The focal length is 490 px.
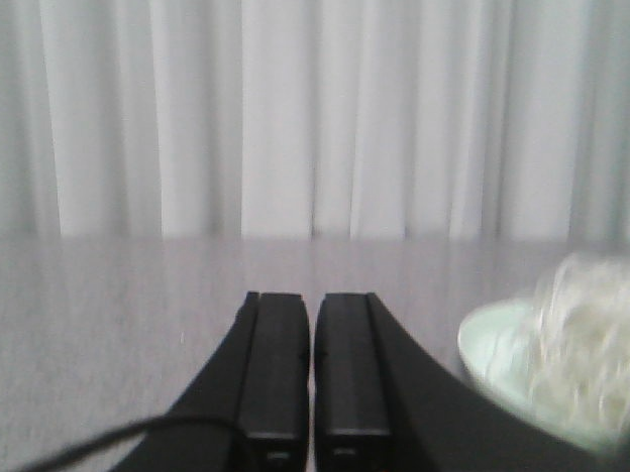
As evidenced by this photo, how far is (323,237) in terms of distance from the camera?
0.754 metres

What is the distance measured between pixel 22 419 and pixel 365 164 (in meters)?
0.517

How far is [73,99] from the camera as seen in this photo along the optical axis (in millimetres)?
690

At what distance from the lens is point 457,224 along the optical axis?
733mm

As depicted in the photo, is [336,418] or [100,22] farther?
[100,22]

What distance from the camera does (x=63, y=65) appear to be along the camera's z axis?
0.674 metres

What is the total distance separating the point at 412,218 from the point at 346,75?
234 mm

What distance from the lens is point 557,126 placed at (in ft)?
2.275

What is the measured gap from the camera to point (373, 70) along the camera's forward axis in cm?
67.7

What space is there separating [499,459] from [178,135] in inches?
27.91

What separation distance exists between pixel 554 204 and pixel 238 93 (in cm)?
48.5

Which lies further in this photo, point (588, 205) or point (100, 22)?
point (588, 205)

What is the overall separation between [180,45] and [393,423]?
2.298ft

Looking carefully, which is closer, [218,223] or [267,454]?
[267,454]

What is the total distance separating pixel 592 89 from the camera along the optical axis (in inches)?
27.56

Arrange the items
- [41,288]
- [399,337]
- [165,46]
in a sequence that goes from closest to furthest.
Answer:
1. [399,337]
2. [41,288]
3. [165,46]

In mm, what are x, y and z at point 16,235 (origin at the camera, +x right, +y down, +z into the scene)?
(-453, -1, 760)

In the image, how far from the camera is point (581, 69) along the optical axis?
670mm

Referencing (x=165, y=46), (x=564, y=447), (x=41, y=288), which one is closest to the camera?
(x=564, y=447)

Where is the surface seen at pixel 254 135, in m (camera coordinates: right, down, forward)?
(-0.086, -0.145, 0.706)

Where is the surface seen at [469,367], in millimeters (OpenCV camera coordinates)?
(107, 90, 347)

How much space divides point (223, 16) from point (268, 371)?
0.695 meters

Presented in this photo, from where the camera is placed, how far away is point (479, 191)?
726 millimetres
